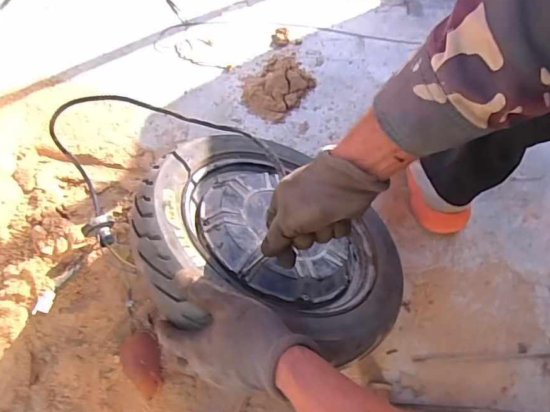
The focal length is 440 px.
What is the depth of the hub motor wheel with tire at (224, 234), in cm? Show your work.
Edge pixels: (130, 212), (403, 280)
Actual size ~ 36.4 cm
Apparent size = sqrt((403 - 130)**2 + (280 - 212)**2) = 281 px
Distance = focal length * actual size / apparent size = 440 * 36.4 / 281 = 57.0 cm
